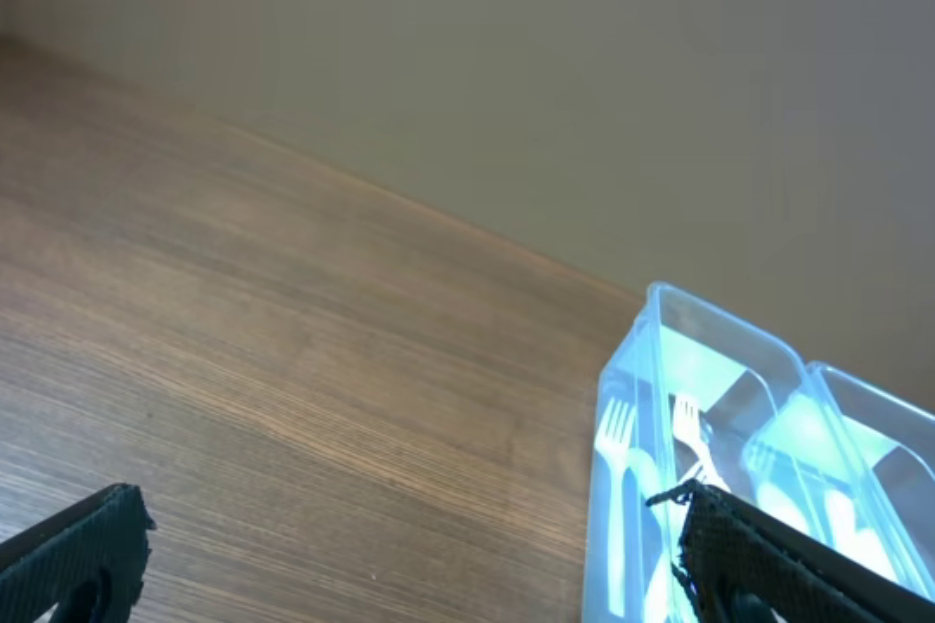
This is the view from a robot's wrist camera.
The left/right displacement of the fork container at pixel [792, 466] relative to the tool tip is 10.7 in to the right.
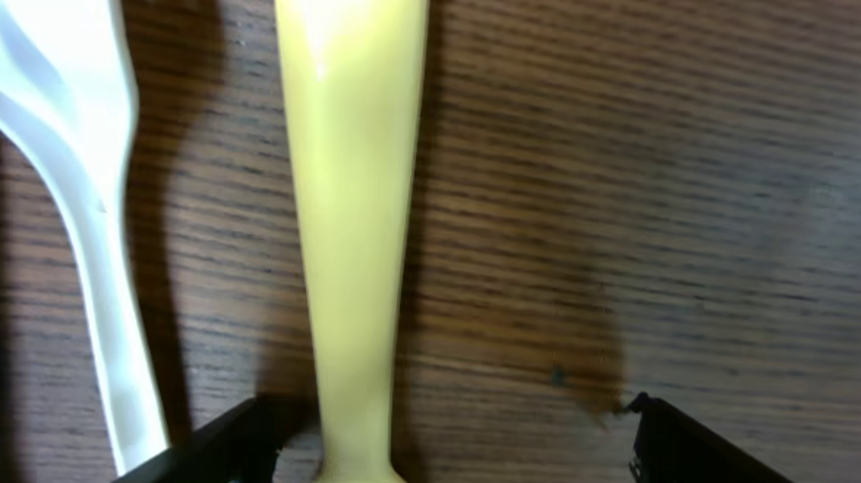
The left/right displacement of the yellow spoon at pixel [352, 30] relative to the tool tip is 0.5 in to the left.
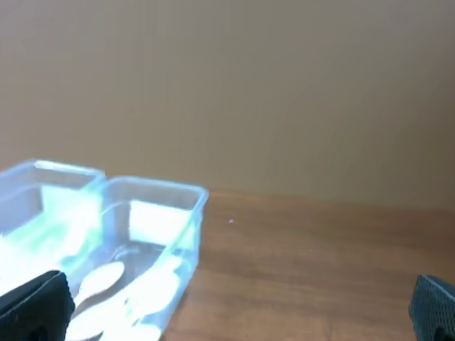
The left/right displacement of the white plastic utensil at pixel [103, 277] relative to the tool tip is 6.3 in to the left.
